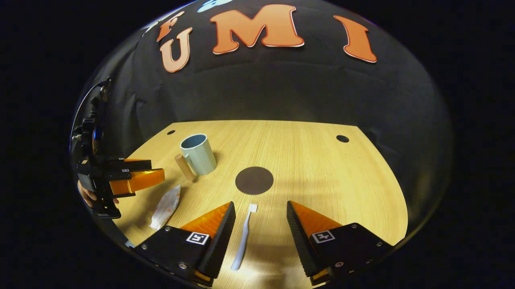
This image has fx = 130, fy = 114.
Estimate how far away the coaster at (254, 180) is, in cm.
30.4
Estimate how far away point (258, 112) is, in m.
0.566
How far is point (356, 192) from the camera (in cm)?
22.5
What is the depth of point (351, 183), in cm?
25.1
